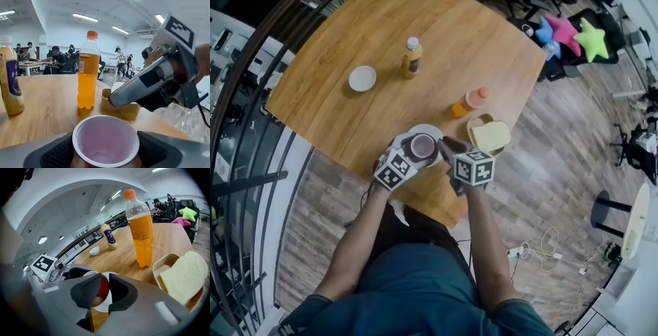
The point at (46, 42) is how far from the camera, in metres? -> 4.150 m
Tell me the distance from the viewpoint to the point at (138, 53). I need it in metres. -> 5.407 m
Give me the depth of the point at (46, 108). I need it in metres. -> 0.239 m
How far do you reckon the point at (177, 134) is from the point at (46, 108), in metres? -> 0.446 m
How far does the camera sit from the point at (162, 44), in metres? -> 0.116 m
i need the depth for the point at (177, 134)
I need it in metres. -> 0.180 m
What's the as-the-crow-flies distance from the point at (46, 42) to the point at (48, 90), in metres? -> 5.577 m
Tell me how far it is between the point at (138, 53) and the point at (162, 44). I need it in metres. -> 6.116 m
